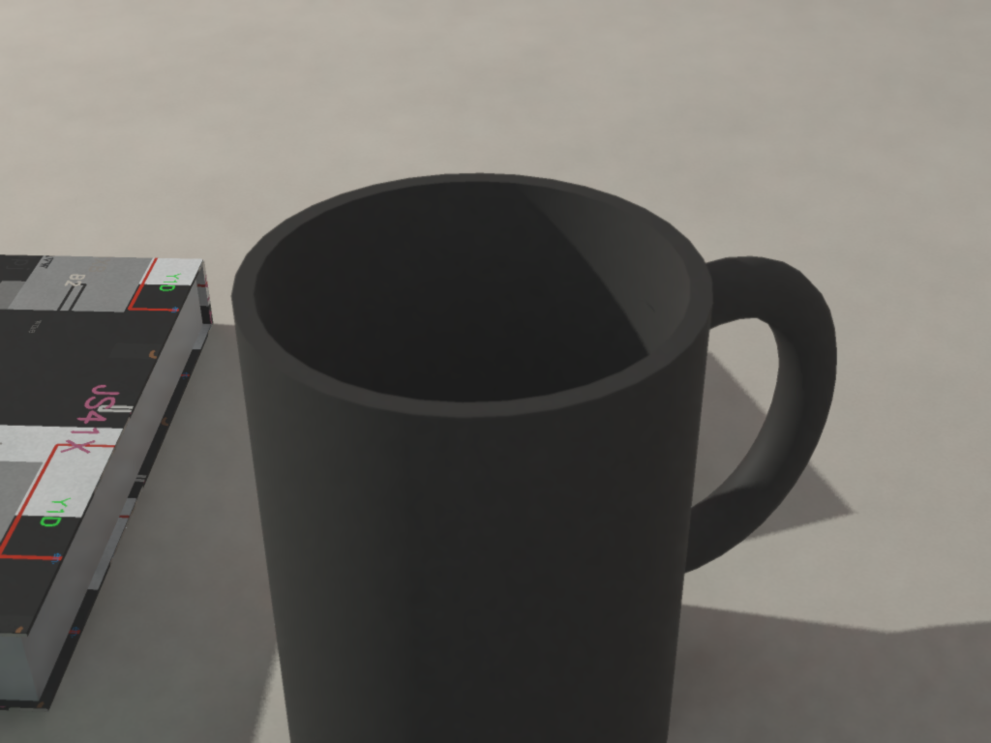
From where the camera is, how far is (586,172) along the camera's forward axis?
407mm

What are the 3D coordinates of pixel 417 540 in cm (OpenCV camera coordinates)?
(-1.0, 2.1, 16.7)

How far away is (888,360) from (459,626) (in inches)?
7.11

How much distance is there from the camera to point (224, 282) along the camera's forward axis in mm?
353

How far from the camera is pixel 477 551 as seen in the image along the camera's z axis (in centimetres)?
16.7

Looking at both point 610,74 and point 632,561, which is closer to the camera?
point 632,561

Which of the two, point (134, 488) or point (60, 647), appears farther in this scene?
point (134, 488)

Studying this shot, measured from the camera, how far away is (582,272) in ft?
0.690

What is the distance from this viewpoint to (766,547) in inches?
10.46

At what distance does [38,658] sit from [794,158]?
0.912 ft

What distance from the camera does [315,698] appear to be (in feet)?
0.647

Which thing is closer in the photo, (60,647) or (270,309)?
(270,309)

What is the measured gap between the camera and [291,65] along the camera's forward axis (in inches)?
18.95

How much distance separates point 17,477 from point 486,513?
5.02 inches

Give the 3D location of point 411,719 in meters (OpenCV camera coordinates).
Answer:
(-0.012, 0.049, 0.186)

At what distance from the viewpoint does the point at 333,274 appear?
20.5 centimetres

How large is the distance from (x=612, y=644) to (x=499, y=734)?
20mm
